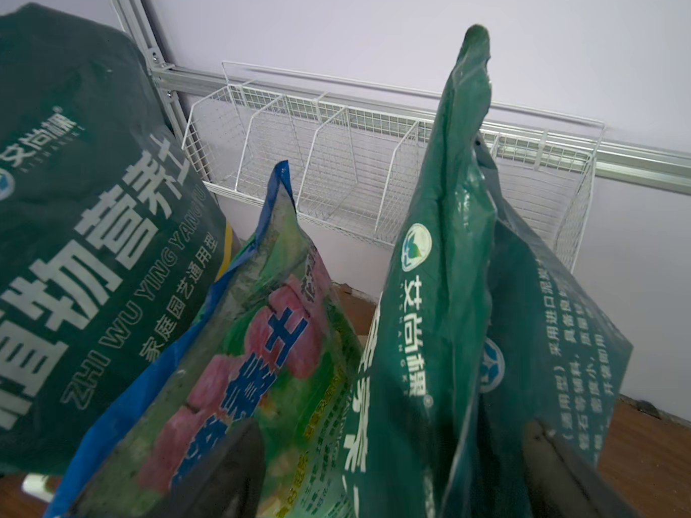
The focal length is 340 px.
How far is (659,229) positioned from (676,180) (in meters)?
0.080

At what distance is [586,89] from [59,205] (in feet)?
1.428

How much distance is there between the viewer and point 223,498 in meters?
0.083

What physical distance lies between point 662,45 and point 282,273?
0.385 m

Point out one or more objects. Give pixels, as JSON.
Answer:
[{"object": "bag", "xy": [438, 319]}]

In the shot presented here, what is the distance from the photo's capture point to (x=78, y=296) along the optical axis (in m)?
0.178

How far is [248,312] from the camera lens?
0.599ft

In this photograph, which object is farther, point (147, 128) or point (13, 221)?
point (147, 128)

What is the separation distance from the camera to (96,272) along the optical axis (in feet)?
0.607

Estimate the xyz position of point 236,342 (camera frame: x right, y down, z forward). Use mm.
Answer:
(-52, 38, 176)

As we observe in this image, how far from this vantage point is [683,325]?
1.349ft

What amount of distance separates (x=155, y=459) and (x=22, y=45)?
191 mm

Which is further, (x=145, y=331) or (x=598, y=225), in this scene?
(x=598, y=225)

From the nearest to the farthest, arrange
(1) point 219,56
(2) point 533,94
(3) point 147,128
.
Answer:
(3) point 147,128 → (2) point 533,94 → (1) point 219,56

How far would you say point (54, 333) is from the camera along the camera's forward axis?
6.67 inches

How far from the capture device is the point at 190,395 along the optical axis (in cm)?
15.7

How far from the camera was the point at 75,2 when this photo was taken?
0.565 m

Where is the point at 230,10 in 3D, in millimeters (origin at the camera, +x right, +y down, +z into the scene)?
(-167, -343, 517)
